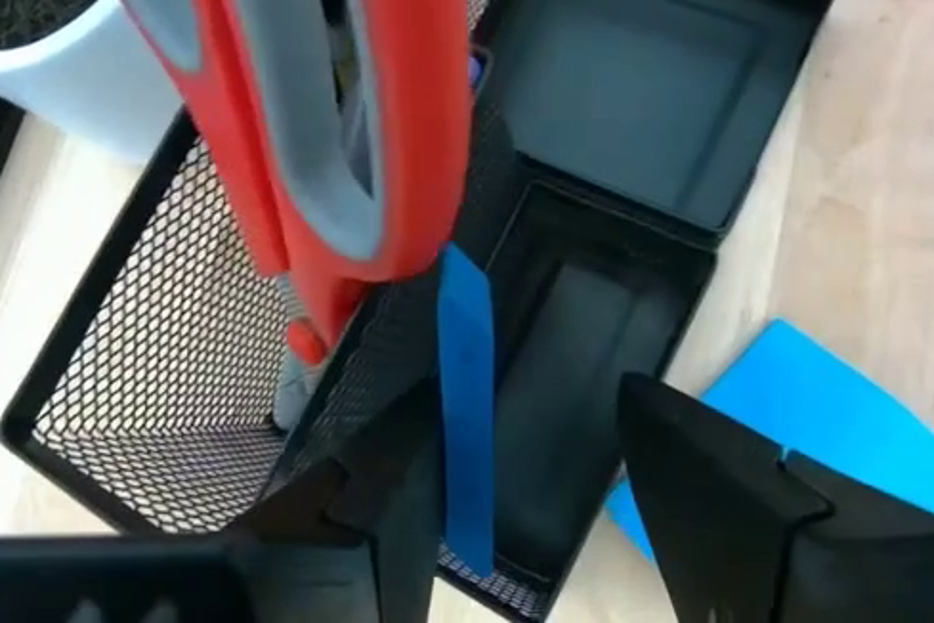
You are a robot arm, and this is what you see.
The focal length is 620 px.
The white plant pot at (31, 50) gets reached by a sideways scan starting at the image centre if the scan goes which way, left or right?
left

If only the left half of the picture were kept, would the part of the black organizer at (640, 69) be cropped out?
yes

